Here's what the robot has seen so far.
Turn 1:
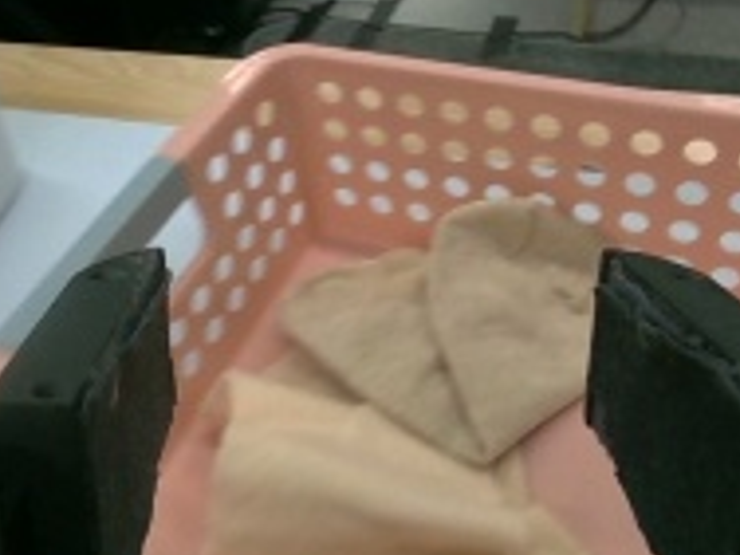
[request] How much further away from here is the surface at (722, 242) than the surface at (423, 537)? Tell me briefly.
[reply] Approximately 5.3 centimeters.
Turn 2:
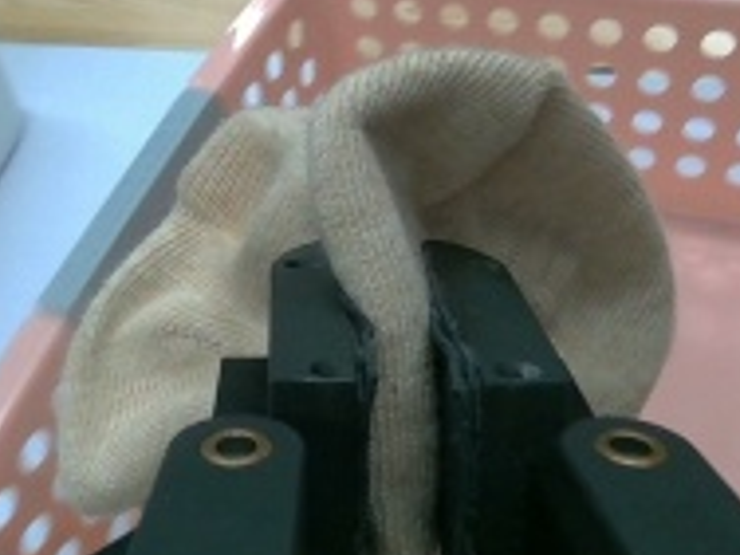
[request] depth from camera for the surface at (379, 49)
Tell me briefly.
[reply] Somewhere near 28.3 centimeters.
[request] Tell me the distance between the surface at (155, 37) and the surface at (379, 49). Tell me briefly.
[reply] Around 18.9 centimeters, point to point.
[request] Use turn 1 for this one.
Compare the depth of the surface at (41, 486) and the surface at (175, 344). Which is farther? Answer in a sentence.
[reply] The surface at (175, 344) is the farther one.
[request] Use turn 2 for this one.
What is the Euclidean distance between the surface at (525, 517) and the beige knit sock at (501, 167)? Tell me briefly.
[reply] Roughly 4.8 centimeters.
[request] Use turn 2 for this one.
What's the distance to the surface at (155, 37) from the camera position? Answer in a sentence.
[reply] The surface at (155, 37) sits about 42.7 centimeters away.
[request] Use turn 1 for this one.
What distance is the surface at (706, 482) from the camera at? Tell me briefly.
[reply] Roughly 7.6 centimeters from the viewpoint.
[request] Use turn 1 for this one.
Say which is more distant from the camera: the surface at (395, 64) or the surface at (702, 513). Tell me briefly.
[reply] The surface at (395, 64), I'd say.
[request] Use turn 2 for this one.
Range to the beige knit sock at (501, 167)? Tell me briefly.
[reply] Depth: 11.1 centimeters.
